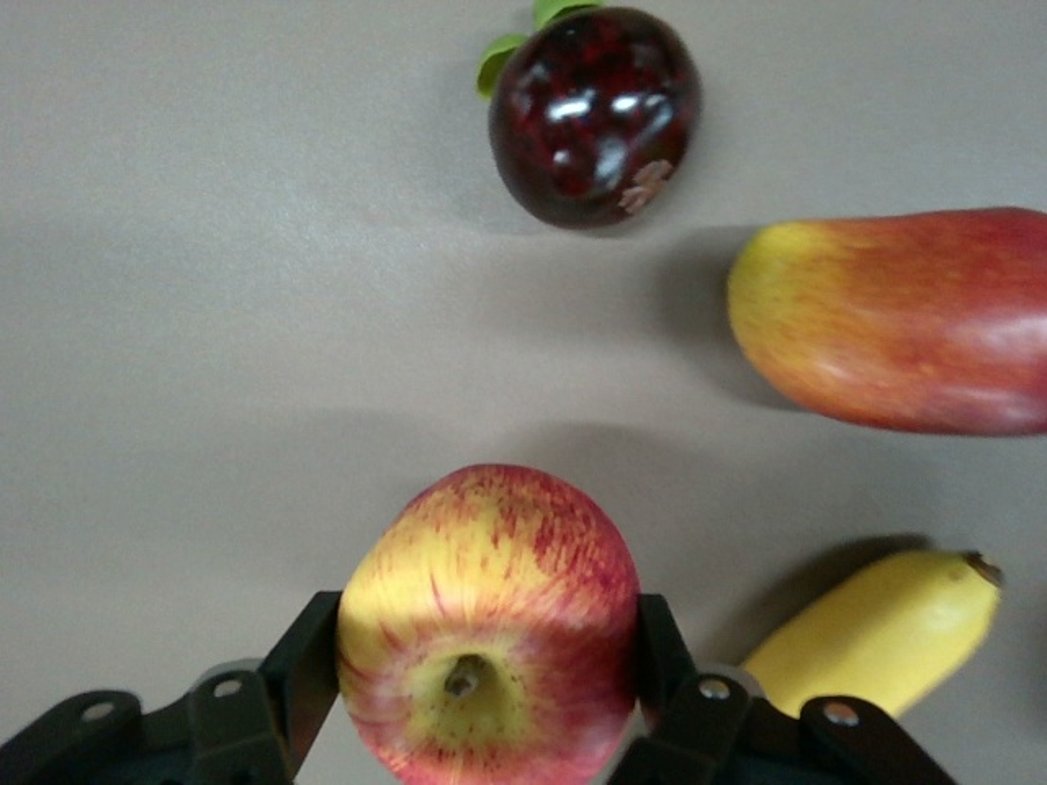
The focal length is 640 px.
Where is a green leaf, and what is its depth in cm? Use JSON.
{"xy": [498, 61], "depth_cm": 18.4}
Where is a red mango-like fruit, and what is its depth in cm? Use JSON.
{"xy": [902, 319], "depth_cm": 16.8}
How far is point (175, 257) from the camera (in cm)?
23.2
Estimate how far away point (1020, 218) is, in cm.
17.3
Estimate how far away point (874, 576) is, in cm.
22.2
